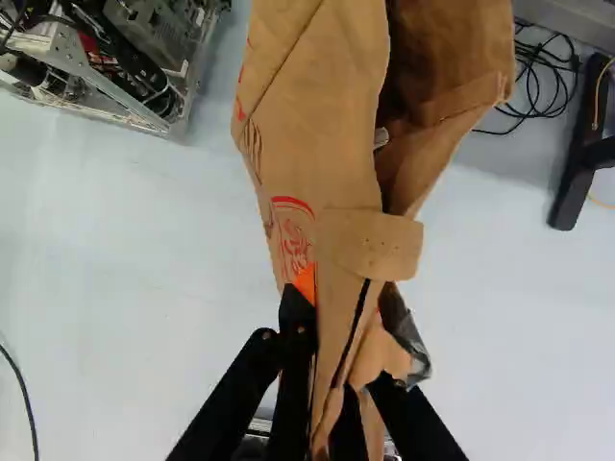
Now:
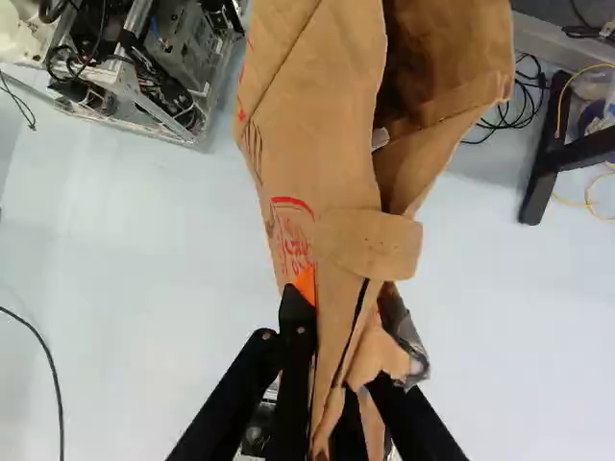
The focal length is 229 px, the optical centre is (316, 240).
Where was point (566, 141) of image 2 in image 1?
[604, 135]
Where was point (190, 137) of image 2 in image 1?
[165, 126]
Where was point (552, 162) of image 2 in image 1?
[588, 159]
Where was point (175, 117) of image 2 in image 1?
[145, 102]
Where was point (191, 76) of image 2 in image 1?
[164, 51]
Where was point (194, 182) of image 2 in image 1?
[174, 180]
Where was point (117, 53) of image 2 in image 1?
[53, 12]
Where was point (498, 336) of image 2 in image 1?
[522, 356]
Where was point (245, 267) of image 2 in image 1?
[234, 278]
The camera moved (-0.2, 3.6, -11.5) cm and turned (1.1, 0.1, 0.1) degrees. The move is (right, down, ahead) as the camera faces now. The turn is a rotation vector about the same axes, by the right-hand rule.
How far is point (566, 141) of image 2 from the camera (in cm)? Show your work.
Match in image 1: (604, 135)
Lens distortion: too large to triangulate
Depth by eye ~ 81.6 cm
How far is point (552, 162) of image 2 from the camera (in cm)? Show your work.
Match in image 1: (588, 159)
Lens distortion: too large to triangulate
Depth by eye ~ 75.6 cm
